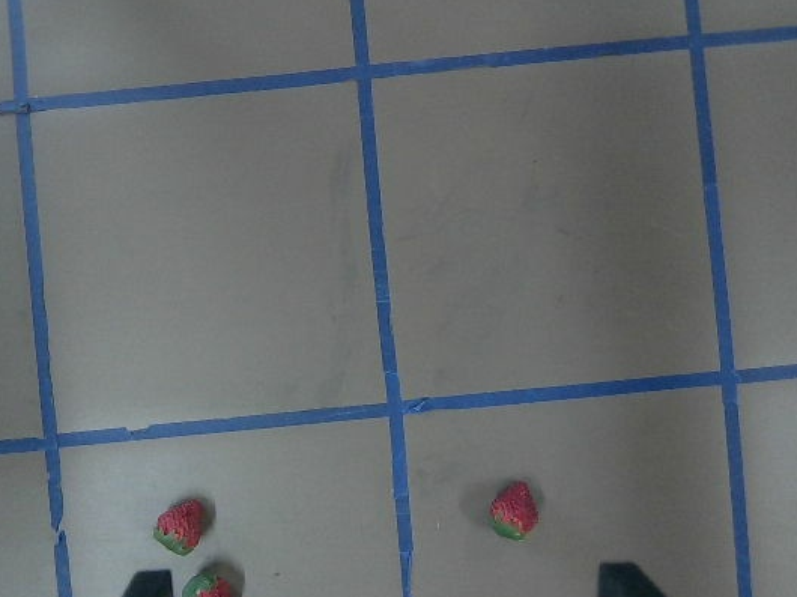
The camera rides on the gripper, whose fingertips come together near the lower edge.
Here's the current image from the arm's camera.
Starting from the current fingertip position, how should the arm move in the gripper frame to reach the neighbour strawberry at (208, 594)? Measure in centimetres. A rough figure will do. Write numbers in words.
Ten centimetres left, fifteen centimetres down, twenty-nine centimetres forward
